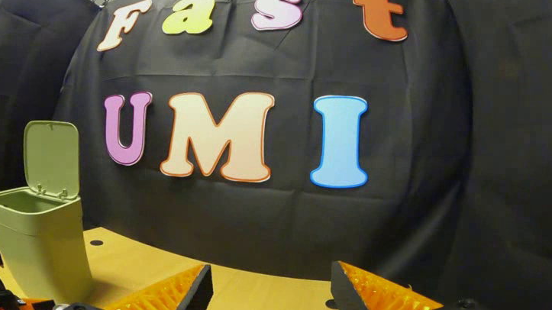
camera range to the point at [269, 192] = 699 millimeters
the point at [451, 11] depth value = 656 millimeters
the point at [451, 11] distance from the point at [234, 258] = 1395 millimeters
